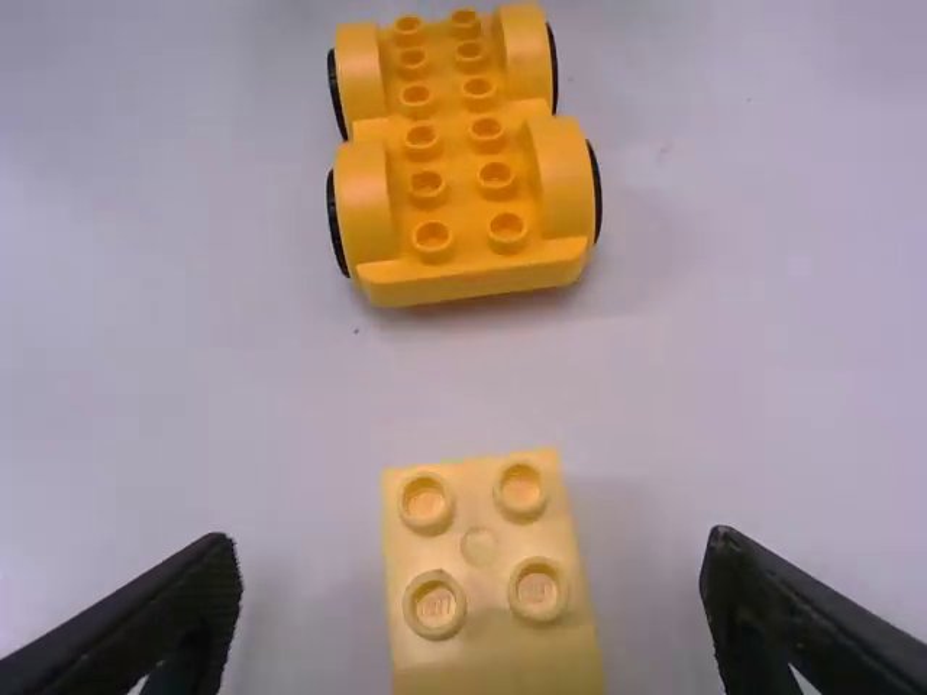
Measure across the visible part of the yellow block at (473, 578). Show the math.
True size ≈ 3.2 cm
Endpoints: (386, 585), (583, 571)
Size in pixels = √((583 − 386)² + (585 − 571)²) = 197 px
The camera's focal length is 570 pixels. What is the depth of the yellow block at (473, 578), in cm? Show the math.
Depth = focal length × true size / size in pixels = 570 × 3.2 / 197 = 9.3 cm
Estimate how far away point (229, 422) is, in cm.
13.0
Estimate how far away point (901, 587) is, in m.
0.108
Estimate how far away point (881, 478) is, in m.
0.119
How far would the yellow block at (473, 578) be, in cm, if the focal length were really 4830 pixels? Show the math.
Depth = focal length × true size / size in pixels = 4830 × 3.2 / 197 = 78.5 cm
